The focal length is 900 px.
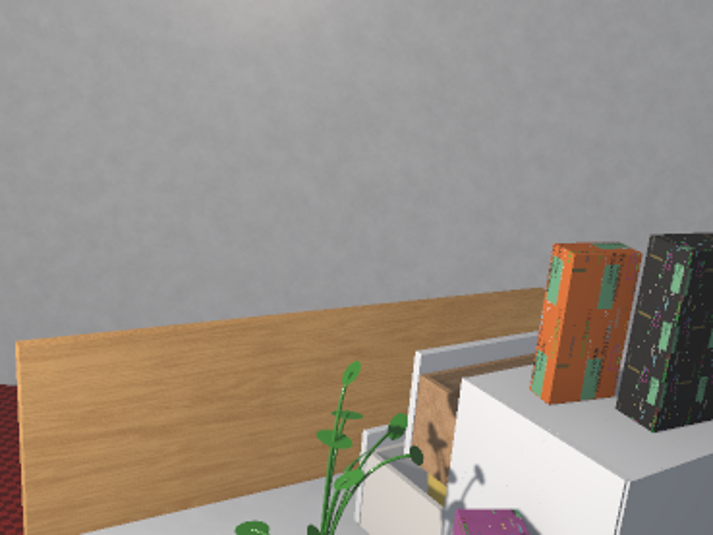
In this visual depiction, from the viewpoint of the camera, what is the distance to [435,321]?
55.75 inches

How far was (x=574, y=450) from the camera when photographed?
0.86 meters

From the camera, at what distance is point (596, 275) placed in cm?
92.5

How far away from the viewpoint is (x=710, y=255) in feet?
2.82

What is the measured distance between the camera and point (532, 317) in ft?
4.99

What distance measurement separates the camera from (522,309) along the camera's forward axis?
4.930 feet

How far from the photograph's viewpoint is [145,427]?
4.035 feet
